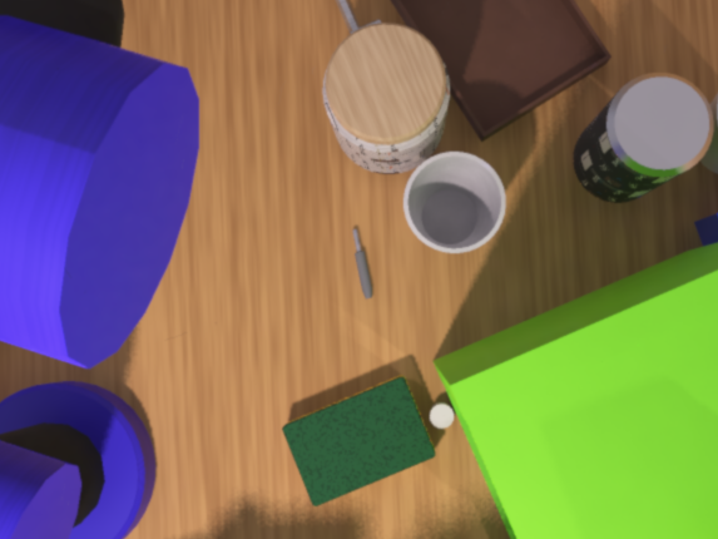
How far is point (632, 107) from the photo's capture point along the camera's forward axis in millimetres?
544

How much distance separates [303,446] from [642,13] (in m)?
0.412

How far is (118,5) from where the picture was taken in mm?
311

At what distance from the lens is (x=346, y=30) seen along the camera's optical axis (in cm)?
68.2

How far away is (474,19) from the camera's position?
0.674 metres

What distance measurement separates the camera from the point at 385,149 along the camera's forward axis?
1.909ft

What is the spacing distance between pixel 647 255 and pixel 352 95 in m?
0.258

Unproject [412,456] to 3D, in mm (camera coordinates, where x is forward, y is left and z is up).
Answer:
(629, -38, -133)

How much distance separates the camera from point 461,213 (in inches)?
26.12

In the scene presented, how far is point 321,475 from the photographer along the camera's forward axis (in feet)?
2.072

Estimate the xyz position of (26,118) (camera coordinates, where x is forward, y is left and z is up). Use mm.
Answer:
(241, 90, 41)

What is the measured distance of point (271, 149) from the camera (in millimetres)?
679
